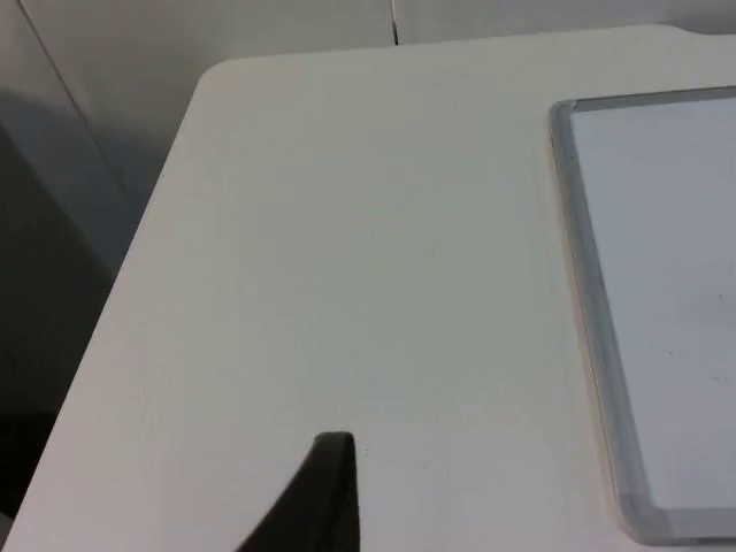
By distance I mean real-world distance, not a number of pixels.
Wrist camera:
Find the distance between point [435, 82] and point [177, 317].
35.0 cm
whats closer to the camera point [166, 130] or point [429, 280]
Point [429, 280] is closest.
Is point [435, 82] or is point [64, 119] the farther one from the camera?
It's point [64, 119].
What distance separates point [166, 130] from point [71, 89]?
Looks like 11.3 cm.
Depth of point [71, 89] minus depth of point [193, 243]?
My estimate is 24.7 cm.
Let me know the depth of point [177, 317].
Its depth is about 53.8 cm.
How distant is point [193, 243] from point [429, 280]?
Around 20.5 cm.
